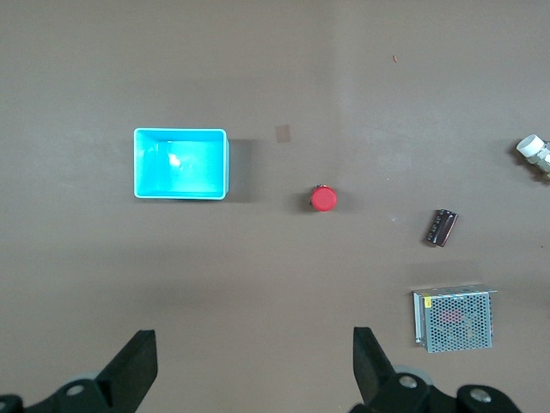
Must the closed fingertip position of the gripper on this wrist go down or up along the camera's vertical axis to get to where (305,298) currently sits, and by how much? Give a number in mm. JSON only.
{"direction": "down", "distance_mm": 97}

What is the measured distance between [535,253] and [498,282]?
0.269ft

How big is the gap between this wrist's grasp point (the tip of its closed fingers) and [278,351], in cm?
48.4

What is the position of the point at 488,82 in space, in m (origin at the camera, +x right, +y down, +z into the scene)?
(0.362, -0.220, 0.566)

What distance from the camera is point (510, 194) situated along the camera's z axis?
22.80 inches

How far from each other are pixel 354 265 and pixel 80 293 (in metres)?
0.50

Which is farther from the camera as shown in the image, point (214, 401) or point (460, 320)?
point (214, 401)

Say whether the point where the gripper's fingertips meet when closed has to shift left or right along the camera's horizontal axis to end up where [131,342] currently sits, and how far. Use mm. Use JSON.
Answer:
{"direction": "left", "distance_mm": 50}

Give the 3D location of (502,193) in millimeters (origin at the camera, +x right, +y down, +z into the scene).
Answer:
(394, -30, 579)

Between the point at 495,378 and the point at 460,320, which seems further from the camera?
the point at 495,378

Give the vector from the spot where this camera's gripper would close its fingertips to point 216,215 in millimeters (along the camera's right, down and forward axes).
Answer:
(-97, -53, 428)

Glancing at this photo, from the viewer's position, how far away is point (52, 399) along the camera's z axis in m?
0.10

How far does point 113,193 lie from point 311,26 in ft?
1.48

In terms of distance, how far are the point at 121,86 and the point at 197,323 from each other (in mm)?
443

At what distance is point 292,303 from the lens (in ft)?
1.97

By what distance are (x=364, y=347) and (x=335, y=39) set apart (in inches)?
22.04

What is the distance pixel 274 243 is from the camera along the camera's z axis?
0.59 metres

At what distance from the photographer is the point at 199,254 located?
0.60 metres

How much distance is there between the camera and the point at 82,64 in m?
0.58

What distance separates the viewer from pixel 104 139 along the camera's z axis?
585 mm

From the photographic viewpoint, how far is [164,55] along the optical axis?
57.3 cm

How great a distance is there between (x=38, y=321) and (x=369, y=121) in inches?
27.64

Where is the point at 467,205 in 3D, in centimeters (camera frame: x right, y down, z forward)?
(33.3, -0.9, 58.2)

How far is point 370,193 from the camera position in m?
0.58
